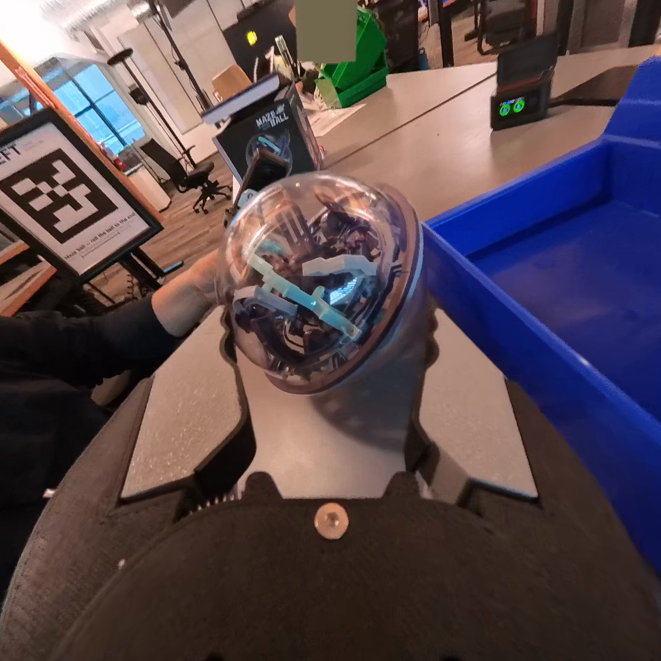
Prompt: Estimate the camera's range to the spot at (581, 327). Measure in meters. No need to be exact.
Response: 0.20 m

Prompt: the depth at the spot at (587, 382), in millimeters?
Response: 92 mm

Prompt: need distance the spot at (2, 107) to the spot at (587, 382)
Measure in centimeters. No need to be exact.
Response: 792 cm

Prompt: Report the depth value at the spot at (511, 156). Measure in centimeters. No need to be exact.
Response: 39 cm

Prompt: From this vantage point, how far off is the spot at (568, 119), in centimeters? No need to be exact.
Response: 39 cm

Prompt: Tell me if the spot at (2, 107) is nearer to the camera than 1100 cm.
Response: yep

